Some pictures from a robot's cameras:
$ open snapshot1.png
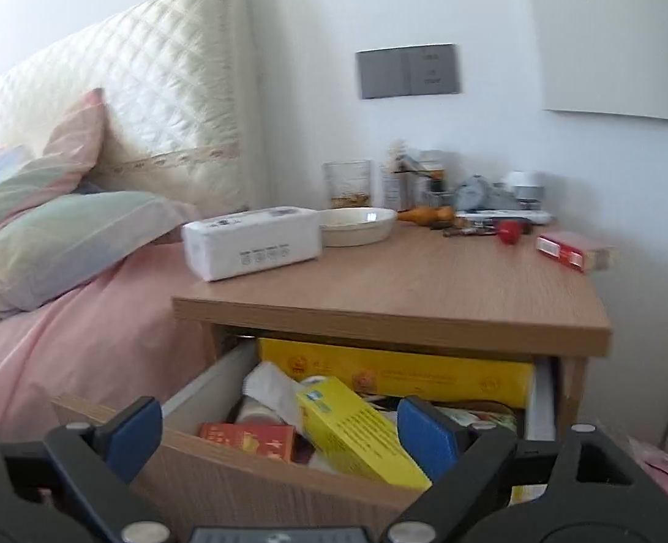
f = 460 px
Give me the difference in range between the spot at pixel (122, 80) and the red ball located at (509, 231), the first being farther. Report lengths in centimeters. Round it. about 22 cm
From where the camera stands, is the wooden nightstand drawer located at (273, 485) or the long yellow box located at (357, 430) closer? the wooden nightstand drawer
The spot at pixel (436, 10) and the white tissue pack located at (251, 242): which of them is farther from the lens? the spot at pixel (436, 10)
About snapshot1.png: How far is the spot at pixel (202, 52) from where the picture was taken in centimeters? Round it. about 70 cm
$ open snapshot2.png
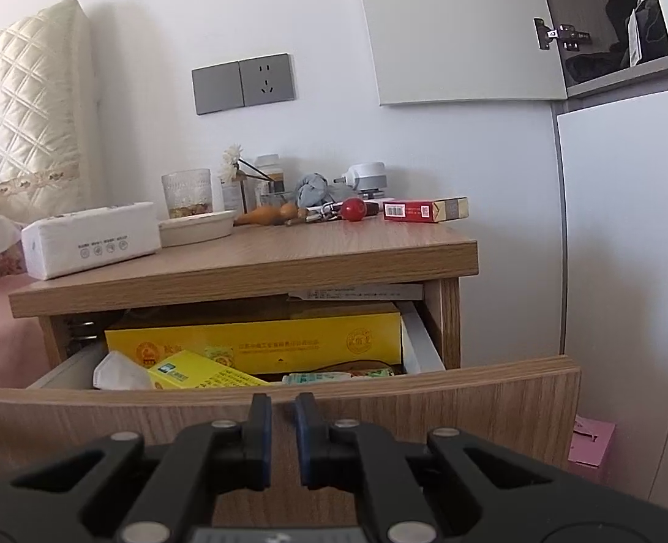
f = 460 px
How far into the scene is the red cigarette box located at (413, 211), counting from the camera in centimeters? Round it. about 48 cm
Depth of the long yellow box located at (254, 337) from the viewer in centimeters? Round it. about 39 cm
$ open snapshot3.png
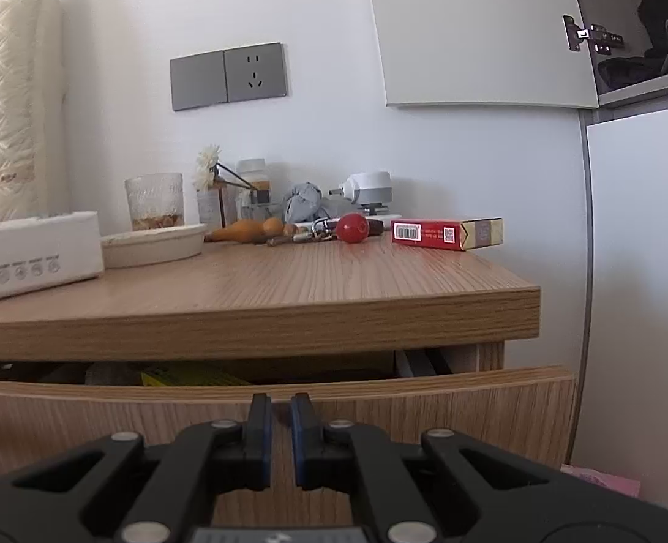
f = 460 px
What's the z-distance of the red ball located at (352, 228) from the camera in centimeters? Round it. about 44 cm
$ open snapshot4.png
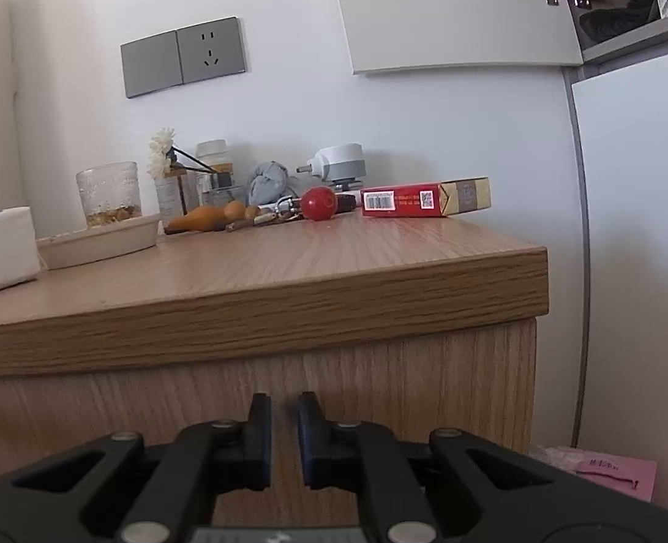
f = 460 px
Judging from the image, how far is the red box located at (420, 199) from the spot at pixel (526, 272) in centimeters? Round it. about 15 cm
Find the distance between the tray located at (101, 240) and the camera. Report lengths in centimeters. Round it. about 36 cm
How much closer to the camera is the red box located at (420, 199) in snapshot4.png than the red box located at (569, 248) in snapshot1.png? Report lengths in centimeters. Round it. 14 cm
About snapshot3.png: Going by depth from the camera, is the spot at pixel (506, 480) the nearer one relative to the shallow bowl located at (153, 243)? yes
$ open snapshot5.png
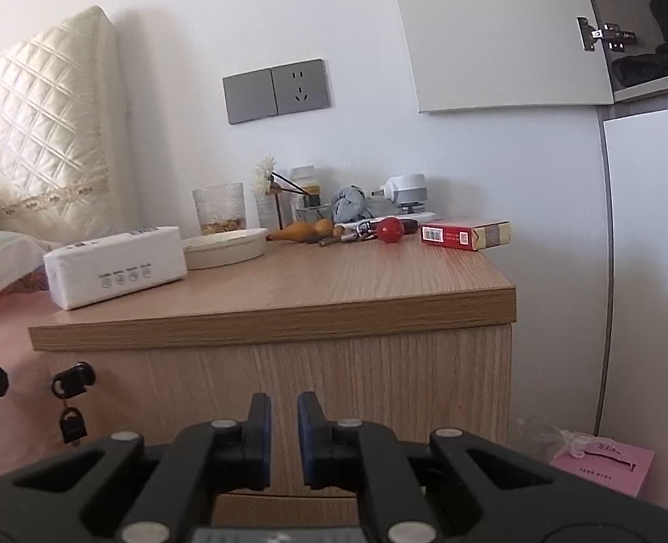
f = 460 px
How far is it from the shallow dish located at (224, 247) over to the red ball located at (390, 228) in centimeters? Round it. about 19 cm
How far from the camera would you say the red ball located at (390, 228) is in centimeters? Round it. about 53 cm
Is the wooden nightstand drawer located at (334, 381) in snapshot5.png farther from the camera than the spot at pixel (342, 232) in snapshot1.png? no
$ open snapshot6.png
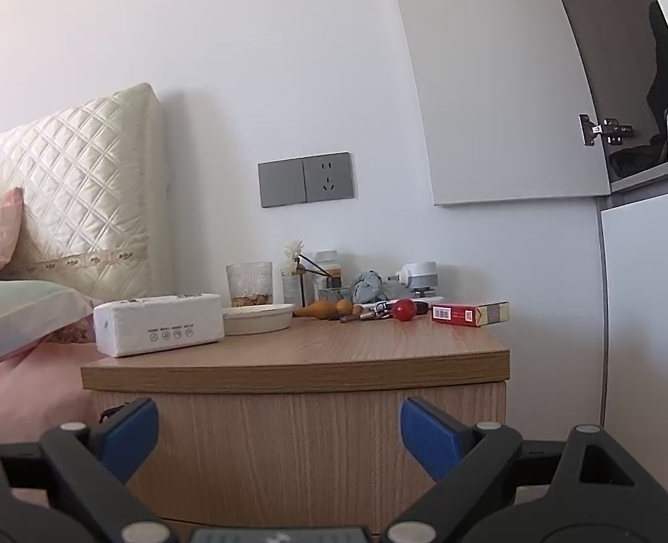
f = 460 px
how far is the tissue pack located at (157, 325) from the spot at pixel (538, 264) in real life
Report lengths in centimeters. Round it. about 66 cm
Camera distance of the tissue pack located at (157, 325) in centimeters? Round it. about 47 cm
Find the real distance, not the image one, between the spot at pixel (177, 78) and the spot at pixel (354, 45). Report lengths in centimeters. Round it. about 38 cm
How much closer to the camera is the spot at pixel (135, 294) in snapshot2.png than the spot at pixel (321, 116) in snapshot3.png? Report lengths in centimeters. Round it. 31 cm
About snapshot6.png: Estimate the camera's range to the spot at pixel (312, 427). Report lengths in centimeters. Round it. about 38 cm
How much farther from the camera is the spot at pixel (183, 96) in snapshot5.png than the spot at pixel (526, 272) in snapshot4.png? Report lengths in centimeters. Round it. 58 cm
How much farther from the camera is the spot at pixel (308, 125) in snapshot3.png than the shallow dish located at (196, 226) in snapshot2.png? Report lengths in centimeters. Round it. 11 cm
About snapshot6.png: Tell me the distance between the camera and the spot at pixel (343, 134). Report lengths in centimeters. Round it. about 83 cm
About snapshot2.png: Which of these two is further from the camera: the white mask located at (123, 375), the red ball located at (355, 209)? the red ball
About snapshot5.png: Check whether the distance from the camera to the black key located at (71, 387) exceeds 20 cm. yes
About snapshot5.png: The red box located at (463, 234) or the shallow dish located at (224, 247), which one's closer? the red box
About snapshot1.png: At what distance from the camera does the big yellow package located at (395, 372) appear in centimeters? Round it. about 43 cm
